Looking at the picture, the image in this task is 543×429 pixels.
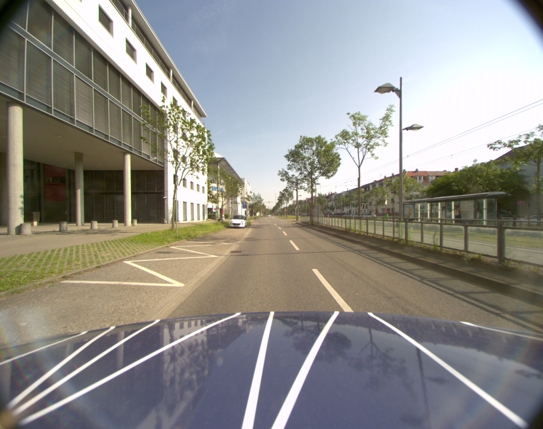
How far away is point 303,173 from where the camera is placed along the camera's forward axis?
2622 centimetres

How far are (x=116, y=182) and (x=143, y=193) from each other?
154 inches

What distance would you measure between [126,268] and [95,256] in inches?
75.8

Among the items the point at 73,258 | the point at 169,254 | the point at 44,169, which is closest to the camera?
the point at 73,258

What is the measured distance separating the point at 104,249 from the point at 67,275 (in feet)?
11.2

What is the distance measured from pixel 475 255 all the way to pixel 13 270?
12468 millimetres

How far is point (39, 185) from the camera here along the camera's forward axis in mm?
25258

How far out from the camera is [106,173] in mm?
25324

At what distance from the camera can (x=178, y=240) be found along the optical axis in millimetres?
10575

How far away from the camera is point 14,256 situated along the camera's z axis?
20.1ft

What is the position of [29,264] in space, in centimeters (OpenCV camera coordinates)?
(-683, 135, 535)

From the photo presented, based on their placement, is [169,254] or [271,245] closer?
[169,254]

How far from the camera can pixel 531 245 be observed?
843 centimetres

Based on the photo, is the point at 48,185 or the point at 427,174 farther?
the point at 427,174

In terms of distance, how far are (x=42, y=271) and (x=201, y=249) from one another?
5.00m

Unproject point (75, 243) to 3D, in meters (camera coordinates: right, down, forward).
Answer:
(-9.08, 1.24, 8.79)

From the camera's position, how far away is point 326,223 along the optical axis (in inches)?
657

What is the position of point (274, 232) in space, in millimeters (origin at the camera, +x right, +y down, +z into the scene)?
(181, 1460, 17182)

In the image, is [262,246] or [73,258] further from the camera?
[262,246]

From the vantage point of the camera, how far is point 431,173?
5760 cm

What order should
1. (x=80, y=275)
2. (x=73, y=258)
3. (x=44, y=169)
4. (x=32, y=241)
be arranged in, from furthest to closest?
(x=44, y=169)
(x=32, y=241)
(x=73, y=258)
(x=80, y=275)

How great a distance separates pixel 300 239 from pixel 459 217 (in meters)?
15.5

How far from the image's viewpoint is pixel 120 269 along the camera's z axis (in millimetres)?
5788
